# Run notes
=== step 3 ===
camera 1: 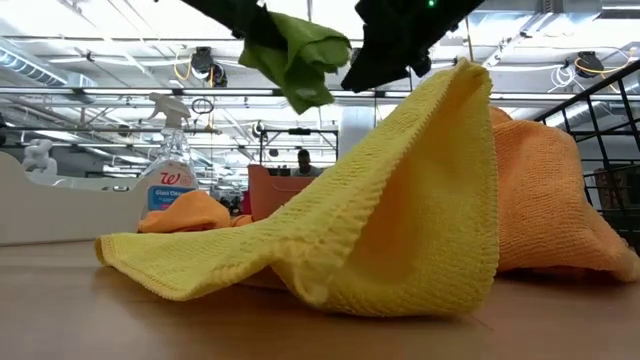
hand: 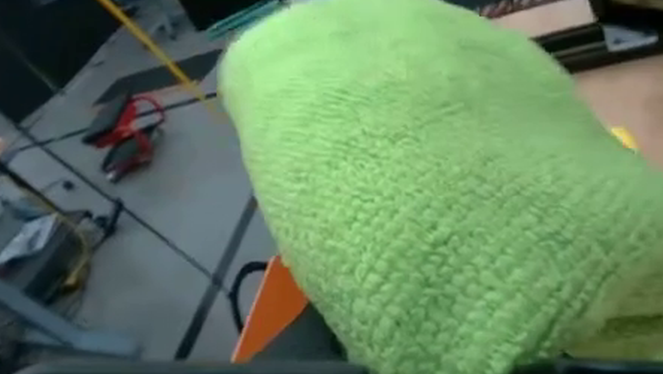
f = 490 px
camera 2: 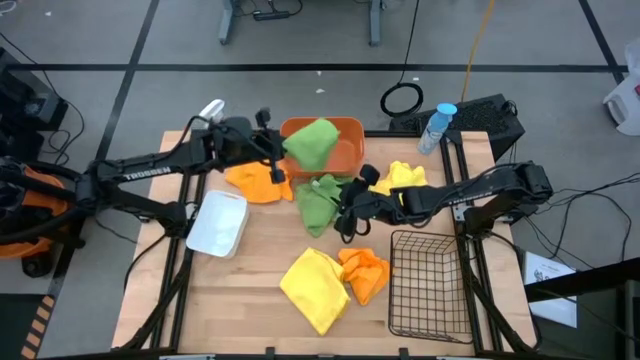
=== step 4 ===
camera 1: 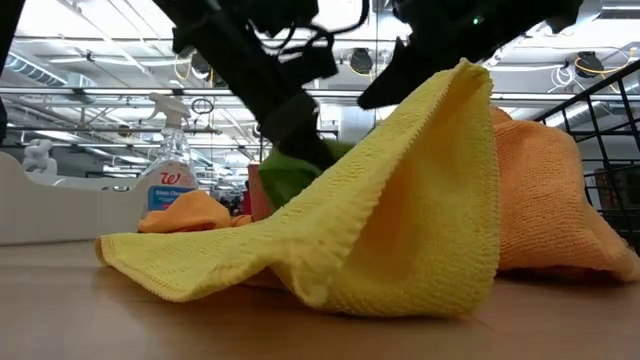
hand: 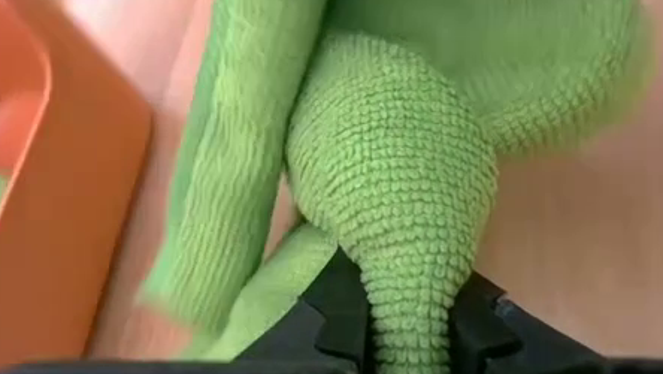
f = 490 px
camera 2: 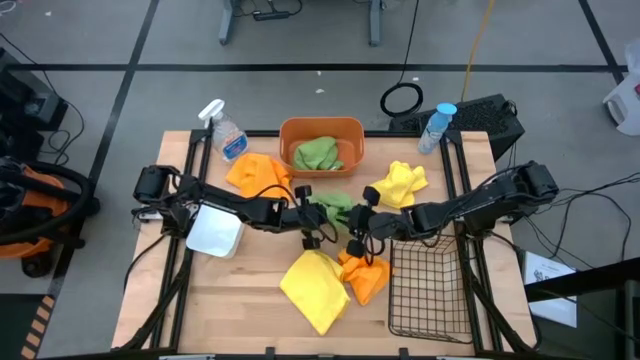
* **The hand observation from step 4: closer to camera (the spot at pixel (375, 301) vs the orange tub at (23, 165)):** the spot at pixel (375, 301)
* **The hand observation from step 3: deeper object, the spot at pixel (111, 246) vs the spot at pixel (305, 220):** the spot at pixel (111, 246)
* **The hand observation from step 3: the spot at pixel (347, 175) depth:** 0.08 meters
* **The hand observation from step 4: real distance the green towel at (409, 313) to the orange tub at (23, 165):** 0.18 meters
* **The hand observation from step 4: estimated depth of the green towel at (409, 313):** 0.07 meters
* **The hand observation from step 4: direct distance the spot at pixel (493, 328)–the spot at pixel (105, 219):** 0.22 meters
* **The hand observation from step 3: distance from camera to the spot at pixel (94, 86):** 5.22 meters
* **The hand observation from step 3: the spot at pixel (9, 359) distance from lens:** 2.34 meters
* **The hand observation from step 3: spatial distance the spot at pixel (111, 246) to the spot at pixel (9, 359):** 0.71 meters
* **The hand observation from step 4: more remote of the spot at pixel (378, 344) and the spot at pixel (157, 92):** the spot at pixel (157, 92)
